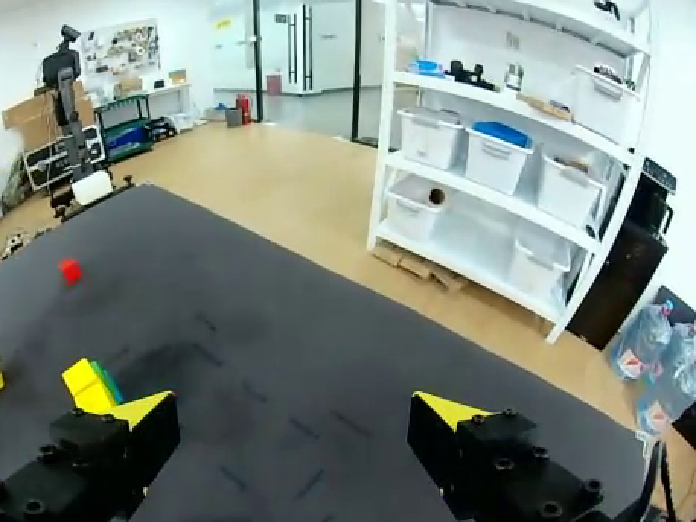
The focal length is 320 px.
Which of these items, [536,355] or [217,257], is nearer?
[217,257]

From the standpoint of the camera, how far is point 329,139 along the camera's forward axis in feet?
11.030

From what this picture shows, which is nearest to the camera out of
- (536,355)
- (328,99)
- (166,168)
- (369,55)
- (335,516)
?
(335,516)

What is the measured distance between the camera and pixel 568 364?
1.206 metres

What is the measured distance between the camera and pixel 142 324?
354 mm

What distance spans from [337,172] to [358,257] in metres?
1.155

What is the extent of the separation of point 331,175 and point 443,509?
8.267 ft

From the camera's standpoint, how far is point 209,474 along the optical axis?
22.5 cm

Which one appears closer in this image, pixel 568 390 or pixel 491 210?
pixel 568 390

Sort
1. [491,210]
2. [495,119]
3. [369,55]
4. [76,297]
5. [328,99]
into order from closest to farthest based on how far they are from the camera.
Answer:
[76,297] → [495,119] → [491,210] → [369,55] → [328,99]

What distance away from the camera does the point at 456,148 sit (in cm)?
130.4

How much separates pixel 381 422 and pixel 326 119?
3.631m

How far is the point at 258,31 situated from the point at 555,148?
356.4cm

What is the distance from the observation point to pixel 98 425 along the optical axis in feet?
0.176

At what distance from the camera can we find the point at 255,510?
20.6 cm

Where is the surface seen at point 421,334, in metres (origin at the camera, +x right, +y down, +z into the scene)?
(0.093, 0.090, 0.391)

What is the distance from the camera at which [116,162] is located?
8.973 feet

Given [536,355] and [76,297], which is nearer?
[76,297]

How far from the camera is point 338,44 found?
2.869 meters

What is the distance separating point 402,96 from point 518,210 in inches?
82.96

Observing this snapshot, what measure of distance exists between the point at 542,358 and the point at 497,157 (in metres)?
0.894

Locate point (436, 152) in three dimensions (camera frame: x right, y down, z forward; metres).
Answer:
(0.391, -0.470, 1.315)

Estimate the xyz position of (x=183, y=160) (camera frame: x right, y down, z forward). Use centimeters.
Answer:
(-156.9, -101.9, 275.3)
